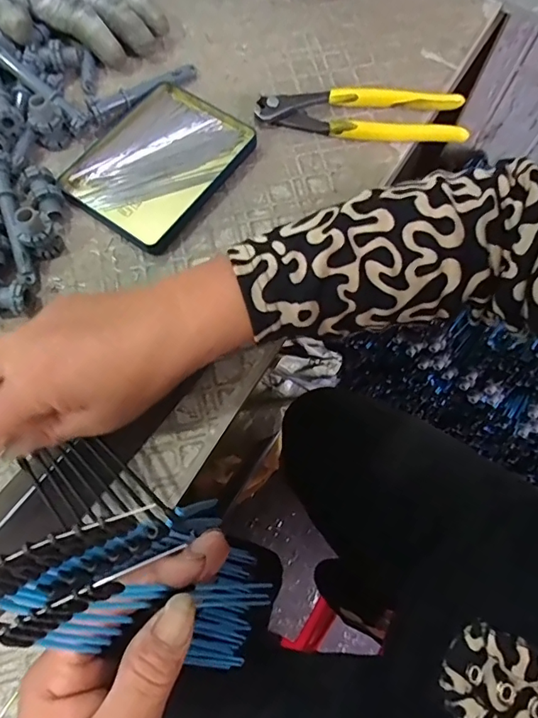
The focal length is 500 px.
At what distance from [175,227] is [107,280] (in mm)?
63

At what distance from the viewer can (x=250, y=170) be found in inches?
15.20

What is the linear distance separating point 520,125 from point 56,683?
84.9 centimetres

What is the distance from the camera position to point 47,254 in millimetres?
347

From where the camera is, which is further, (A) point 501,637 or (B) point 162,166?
(B) point 162,166

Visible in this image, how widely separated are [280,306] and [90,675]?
18.1cm

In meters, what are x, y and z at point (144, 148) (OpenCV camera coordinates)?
(-0.098, -0.165, 0.390)

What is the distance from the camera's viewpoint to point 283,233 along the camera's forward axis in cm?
27.1

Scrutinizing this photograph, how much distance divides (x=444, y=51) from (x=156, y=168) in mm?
270

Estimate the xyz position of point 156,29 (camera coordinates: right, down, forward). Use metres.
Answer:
(-0.094, -0.274, 0.412)

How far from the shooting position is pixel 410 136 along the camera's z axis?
39.1 cm

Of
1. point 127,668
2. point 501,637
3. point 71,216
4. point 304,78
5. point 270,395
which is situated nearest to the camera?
point 127,668

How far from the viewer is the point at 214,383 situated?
324mm

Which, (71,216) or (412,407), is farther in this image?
(412,407)

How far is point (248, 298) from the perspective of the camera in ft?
0.825

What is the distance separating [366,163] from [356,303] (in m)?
0.176

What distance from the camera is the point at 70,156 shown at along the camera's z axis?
0.384 meters

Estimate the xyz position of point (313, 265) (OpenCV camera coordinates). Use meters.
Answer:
(0.023, -0.048, 0.255)

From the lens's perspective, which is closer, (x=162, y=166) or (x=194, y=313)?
(x=194, y=313)

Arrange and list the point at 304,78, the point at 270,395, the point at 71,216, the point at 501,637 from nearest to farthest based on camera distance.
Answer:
the point at 501,637
the point at 71,216
the point at 304,78
the point at 270,395

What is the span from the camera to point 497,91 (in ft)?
2.360

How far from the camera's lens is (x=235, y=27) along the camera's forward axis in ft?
1.428

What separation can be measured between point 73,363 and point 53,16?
0.337 metres
